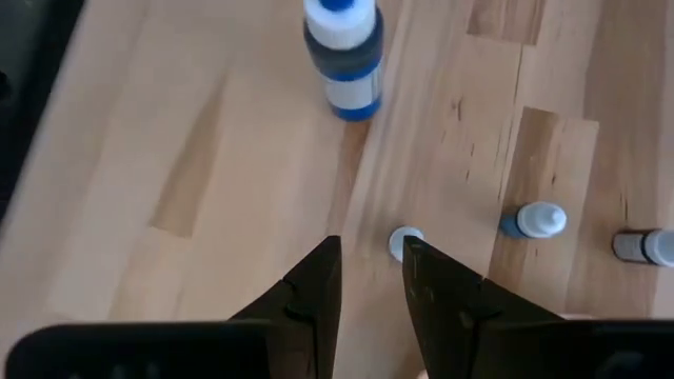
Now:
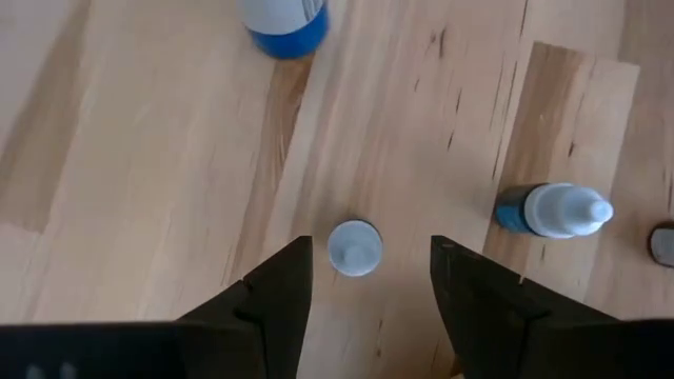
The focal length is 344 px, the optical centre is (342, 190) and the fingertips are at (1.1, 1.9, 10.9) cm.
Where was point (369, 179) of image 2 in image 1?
[411, 200]
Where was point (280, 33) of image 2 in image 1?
[354, 108]
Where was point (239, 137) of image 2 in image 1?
[322, 173]
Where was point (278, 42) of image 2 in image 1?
[350, 113]
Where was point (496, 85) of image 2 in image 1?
[498, 137]
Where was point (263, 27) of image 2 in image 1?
[343, 104]
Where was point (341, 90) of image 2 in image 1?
[391, 142]
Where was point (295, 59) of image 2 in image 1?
[359, 121]
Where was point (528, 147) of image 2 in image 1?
[522, 179]
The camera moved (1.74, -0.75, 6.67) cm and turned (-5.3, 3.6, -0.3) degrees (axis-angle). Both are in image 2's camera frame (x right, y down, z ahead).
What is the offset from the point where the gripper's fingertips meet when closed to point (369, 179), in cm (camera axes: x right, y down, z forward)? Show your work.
Match in image 1: (411, 200)
Lens distortion: small
Without the rotation = (411, 200) rotated by (5.3, -3.6, 0.3) degrees = (389, 169)
Parallax in x = 389 - 369 = 20 px
Pixels from centre = 389 - 342 = 47 px
Depth = (focal length * move right - pixels from centre * move ahead) / parallax = (344 * 1.74 - 47 * 6.67) / 20 = (598.56 - 313.49) / 20 = 285.07 / 20 = 14.3 cm
Right of the camera = (x - centre x) * depth / focal length = (369 - 342) * 14.3 / 344 = 1.1 cm
Down from the camera = (y - centre y) * depth / focal length = (179 - 190) * 14.3 / 344 = -0.5 cm
From the fingertips = (right, down, depth) - fingertips = (1.1, -0.5, 14.3) - (1.1, 1.9, 10.9) = (0.0, -2.4, 3.4) cm
Would closing now pinch that exact spot? no
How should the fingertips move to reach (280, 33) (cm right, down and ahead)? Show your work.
Match in image 1: (354, 108)
Lens distortion: small
Without the rotation = (354, 108) rotated by (5.3, -3.6, 0.3) degrees = (333, 74)
Parallax in x = 333 - 280 = 53 px
Pixels from centre = 333 - 342 = -9 px
Depth = (focal length * move right - pixels from centre * move ahead) / parallax = (344 * 1.74 - (-9) * 6.67) / 53 = (598.56 - (-60.03)) / 53 = 658.59 / 53 = 12.4 cm
Right of the camera = (x - centre x) * depth / focal length = (280 - 342) * 12.4 / 344 = -2.2 cm
Down from the camera = (y - centre y) * depth / focal length = (33 - 190) * 12.4 / 344 = -5.7 cm
From the fingertips = (right, down, depth) - fingertips = (-2.2, -5.7, 12.4) - (1.1, 1.9, 10.9) = (-3.3, -7.6, 1.5) cm
Would closing now pinch that exact spot? no
